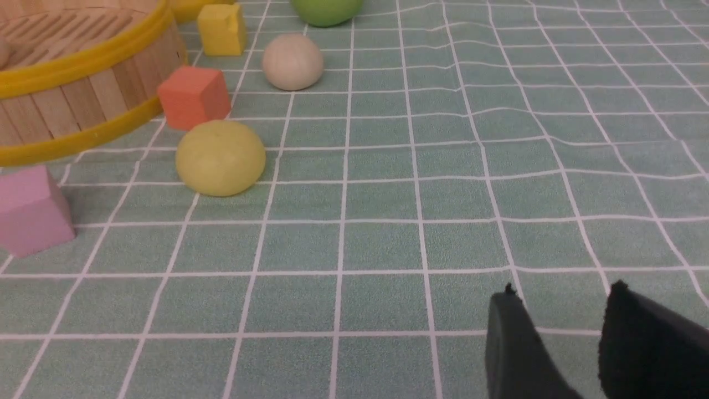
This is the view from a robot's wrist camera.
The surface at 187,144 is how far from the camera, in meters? Maybe 0.323 meters.
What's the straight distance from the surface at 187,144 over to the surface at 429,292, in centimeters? That's roughly 18.1 centimeters.
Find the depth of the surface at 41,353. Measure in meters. Approximately 0.252 meters.
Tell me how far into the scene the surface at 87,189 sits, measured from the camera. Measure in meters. Its depth is about 0.350 meters.
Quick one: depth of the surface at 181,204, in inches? About 12.9 inches.
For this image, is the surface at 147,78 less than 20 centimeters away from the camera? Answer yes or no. No
